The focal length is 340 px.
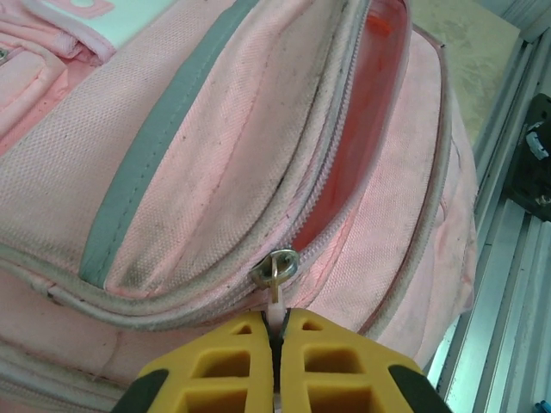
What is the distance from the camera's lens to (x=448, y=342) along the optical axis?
0.844 ft

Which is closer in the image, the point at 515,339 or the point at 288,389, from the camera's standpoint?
the point at 288,389

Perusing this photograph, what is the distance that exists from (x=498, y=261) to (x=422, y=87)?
226 mm

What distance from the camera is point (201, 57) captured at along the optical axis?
4.46 inches

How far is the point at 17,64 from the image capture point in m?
0.163

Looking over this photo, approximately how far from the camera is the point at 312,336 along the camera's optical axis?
0.074 metres

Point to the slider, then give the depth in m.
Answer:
[277, 264], 0.089 m

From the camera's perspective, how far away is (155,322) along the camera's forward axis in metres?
0.089

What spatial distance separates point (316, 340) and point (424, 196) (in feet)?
0.295

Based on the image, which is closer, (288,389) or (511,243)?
(288,389)

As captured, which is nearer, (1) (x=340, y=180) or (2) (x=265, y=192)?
(2) (x=265, y=192)

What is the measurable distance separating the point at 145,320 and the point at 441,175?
0.415 ft

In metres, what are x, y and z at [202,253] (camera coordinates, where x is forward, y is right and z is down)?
(0.093, -0.019, 0.014)

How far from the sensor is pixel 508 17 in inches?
22.12

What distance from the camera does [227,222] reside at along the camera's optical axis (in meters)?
0.095

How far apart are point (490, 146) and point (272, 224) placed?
1.276 feet

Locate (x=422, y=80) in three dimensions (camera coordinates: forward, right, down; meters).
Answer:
(0.161, 0.073, -0.060)

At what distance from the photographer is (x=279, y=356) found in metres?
0.070
